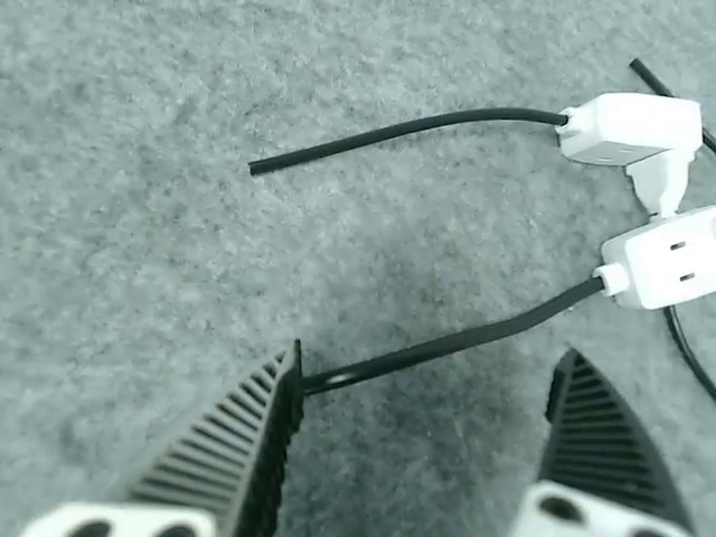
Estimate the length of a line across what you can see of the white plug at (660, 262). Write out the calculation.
Real size ≈ 3.1 cm
Opposite edges: (650, 223), (672, 305)
Size in pixels = √((672 − 650)² + (305 − 223)²) = 85 px
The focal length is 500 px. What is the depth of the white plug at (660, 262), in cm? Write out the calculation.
Distance = focal length × real size / size in pixels = 500 × 3.1 / 85 = 18.2 cm
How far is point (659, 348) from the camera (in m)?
0.20
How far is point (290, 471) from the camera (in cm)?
14.2
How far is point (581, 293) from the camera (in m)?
0.19
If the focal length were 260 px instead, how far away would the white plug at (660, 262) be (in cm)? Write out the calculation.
Distance = focal length × real size / size in pixels = 260 × 3.1 / 85 = 9.5 cm
